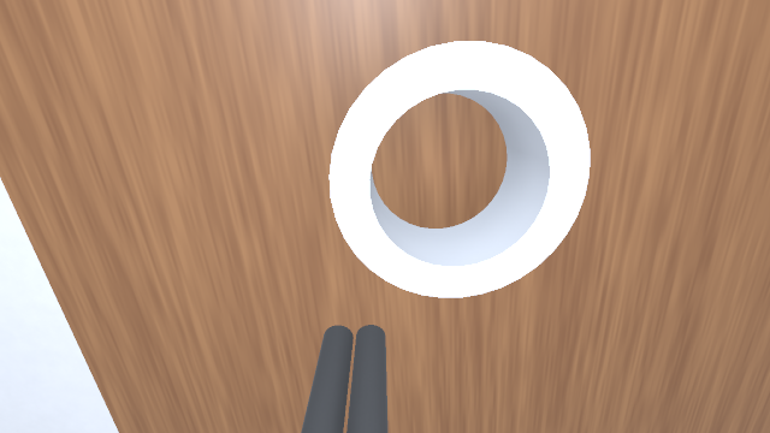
The roll of tape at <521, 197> sits 104 millimetres from the gripper's fingertips.
From the hand camera's perspective, the spot at <138, 89> is offset from the gripper centerline by 84 millimetres up.
Given the spot at <742, 407> and the spot at <266, 301>, the closer one to the gripper is the spot at <266, 301>.
Laterally, the spot at <138, 89> lies away from the gripper tips by 113 millimetres to the left.
In the gripper's forward direction, the gap from the tips to the spot at <138, 89> measures 86 millimetres.
